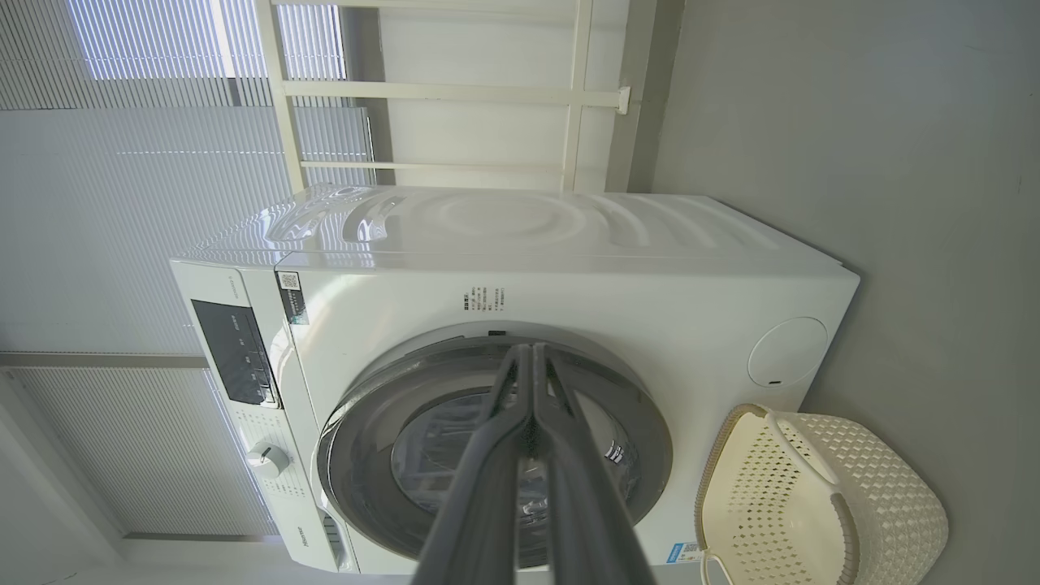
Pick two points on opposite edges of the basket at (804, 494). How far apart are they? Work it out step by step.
True span ≈ 27.3 cm
Opposite edges: (698, 494), (933, 494)
Span in pixels = 933 - 698 = 235 px
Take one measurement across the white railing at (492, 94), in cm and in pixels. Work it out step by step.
True span ≈ 87.3 cm
Opposite edges: (271, 96), (628, 93)
Span in pixels = √((628 - 271)² + (96 - 93)²) = 357 px
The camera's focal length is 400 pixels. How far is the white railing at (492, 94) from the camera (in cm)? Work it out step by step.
Depth = focal length · true span / span in pixels = 400 · 87.3 / 357 = 97.8 cm
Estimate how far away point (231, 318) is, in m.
0.439
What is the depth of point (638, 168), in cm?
104.5
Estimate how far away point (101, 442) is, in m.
1.459
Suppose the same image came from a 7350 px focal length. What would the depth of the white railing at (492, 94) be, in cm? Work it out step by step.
Depth = focal length · true span / span in pixels = 7350 · 87.3 / 357 = 1797.4 cm
